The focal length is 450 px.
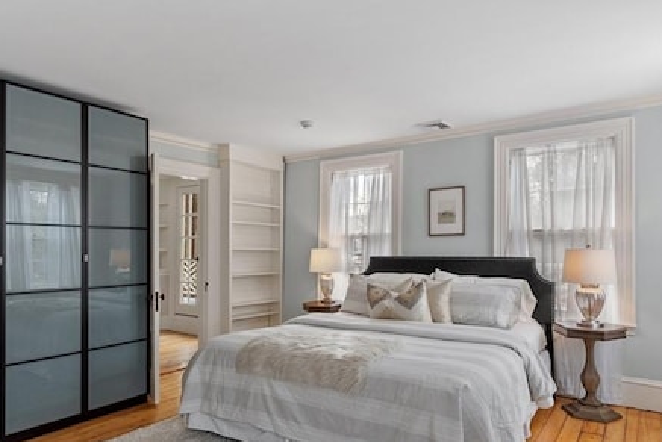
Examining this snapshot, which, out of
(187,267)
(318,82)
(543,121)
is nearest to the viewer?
(318,82)

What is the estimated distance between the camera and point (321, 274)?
16.9ft

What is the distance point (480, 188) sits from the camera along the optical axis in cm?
422

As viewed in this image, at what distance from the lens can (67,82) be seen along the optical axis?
11.1ft

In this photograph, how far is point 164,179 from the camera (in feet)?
22.9

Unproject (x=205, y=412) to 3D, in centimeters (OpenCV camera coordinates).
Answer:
(-80, 125, 296)

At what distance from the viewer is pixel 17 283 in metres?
3.23

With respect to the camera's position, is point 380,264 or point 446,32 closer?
point 446,32

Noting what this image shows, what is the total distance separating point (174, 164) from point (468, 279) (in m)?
3.08

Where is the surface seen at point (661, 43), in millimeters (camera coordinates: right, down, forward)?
(1898, -1019, 2516)

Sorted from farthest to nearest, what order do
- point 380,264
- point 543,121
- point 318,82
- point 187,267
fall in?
point 187,267
point 380,264
point 543,121
point 318,82

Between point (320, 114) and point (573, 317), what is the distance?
2752 mm

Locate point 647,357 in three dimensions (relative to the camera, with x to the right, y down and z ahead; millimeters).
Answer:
(2475, 1070, 3292)

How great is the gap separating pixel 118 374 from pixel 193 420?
1.10 metres

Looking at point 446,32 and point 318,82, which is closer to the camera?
point 446,32

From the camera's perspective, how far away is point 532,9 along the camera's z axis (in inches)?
87.4

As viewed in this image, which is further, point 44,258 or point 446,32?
point 44,258

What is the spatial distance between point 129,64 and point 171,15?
30.9 inches

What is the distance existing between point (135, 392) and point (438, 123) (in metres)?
3.50

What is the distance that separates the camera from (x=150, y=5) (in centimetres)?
232

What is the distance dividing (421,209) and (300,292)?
1891 millimetres

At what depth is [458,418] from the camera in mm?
1984

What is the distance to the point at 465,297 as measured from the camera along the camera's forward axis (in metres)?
3.51
